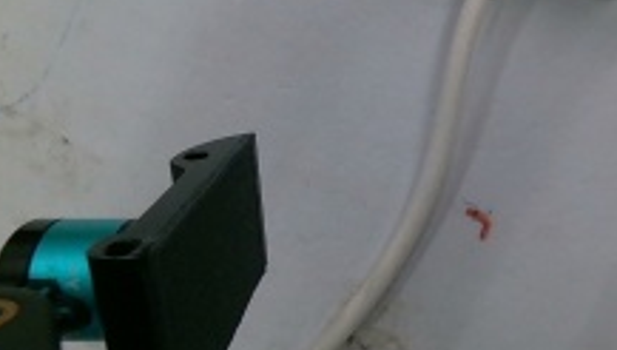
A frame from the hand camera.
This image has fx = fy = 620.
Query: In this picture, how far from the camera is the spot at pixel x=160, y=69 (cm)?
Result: ~21.6cm
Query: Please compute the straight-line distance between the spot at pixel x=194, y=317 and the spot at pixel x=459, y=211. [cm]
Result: ~12.8cm
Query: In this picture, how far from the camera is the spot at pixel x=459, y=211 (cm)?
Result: ~19.6cm
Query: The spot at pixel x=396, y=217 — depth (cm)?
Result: ~20.1cm
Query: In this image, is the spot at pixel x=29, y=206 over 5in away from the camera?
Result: yes
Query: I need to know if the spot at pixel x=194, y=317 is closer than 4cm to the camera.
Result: no
